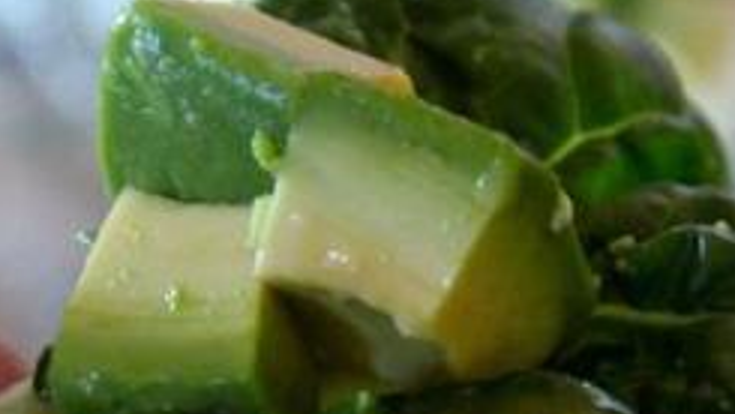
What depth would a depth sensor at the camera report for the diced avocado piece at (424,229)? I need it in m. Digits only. 0.238
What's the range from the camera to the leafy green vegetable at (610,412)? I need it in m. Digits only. 0.238
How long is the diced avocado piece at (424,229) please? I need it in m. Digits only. 0.023
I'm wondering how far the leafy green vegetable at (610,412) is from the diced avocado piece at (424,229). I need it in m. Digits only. 0.017
